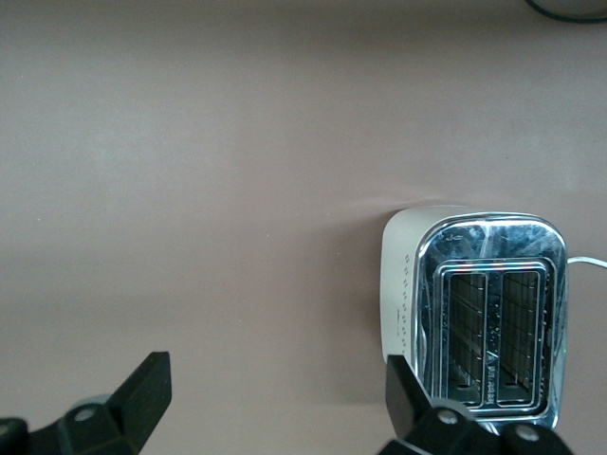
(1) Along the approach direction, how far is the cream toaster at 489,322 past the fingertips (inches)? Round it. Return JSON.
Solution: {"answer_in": 7}
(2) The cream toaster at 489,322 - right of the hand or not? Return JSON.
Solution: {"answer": true}
